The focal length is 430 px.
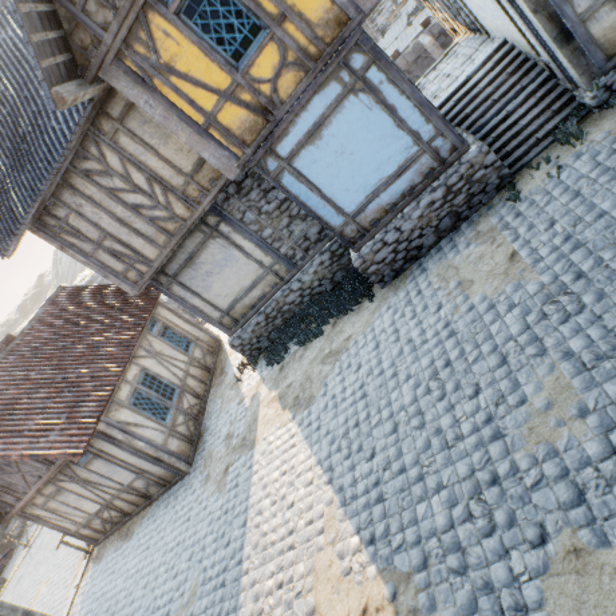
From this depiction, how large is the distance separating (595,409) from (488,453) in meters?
1.33

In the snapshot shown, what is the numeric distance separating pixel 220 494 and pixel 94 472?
4470mm

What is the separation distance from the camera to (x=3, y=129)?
31.2 feet

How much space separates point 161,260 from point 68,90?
4.51 metres

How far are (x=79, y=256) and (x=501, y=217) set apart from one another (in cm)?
965

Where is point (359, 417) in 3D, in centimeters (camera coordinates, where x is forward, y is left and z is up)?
(792, -90, -196)

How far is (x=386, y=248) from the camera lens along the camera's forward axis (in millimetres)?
9077

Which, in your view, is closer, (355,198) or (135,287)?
(355,198)

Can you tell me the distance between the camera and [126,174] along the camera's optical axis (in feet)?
30.2

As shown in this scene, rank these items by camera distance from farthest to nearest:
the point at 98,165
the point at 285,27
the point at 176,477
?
the point at 176,477 > the point at 98,165 > the point at 285,27

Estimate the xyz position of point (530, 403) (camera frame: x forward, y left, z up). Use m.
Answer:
(5.57, -2.76, -1.18)

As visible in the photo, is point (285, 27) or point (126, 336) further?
point (126, 336)

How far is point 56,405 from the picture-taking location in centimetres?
1143

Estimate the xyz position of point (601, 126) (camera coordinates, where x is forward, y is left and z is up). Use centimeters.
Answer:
(729, -484, 302)

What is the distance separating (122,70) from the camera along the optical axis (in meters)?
7.22

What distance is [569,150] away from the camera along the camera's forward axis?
7557 millimetres

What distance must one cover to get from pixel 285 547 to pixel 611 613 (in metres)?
4.88

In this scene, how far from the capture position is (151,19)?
683cm

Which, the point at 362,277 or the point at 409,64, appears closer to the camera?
the point at 362,277

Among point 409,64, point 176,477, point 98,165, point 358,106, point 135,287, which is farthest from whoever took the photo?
point 409,64

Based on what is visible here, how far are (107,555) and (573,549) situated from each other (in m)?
13.9

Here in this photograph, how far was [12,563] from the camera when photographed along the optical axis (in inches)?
931

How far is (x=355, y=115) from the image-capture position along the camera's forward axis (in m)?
7.76
